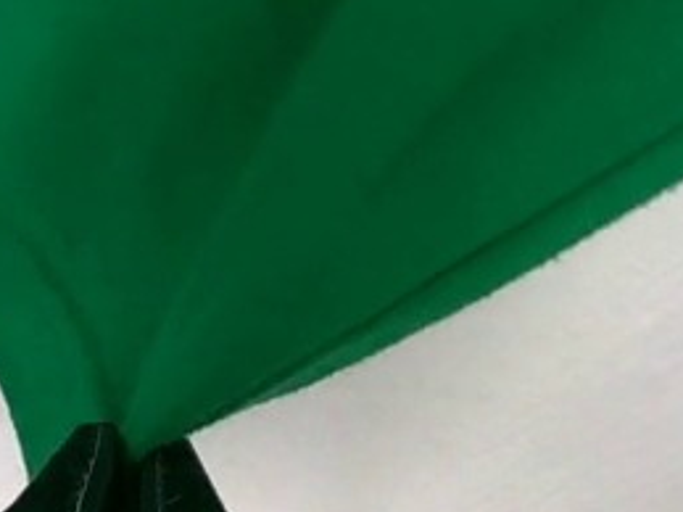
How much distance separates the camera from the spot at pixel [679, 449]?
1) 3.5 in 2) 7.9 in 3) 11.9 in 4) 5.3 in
2
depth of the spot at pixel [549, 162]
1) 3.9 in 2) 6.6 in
2
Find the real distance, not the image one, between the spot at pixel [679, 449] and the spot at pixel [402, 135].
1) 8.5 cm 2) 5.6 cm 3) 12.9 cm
1
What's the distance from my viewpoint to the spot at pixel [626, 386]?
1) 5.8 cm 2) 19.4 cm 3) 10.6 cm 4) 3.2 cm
2
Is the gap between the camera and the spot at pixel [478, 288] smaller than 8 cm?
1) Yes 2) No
2
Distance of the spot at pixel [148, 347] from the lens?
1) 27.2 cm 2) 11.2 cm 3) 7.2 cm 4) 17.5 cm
4
